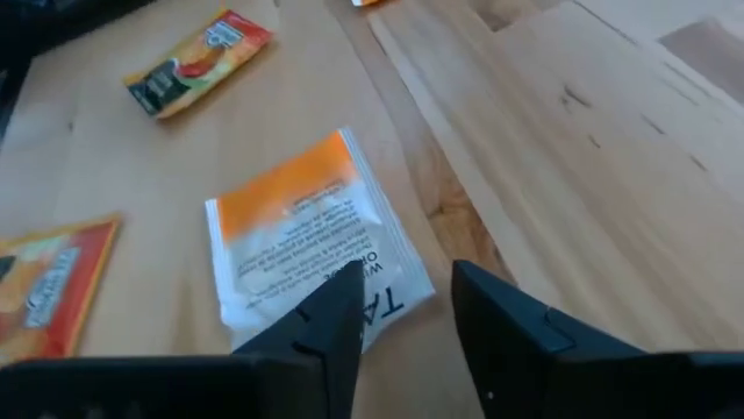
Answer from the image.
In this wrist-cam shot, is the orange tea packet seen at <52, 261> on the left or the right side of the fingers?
My answer: left.
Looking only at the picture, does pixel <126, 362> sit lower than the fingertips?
Yes.
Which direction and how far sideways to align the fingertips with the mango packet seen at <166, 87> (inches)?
It's 4.4 in to the left.
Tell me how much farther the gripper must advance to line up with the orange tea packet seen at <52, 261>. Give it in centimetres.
Approximately 3.2 cm.
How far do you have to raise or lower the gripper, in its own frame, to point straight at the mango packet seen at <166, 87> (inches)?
You'd move 1.9 in up.
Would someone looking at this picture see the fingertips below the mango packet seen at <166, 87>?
Yes.
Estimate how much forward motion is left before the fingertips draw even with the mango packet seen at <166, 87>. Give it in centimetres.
Estimated 9.2 cm.
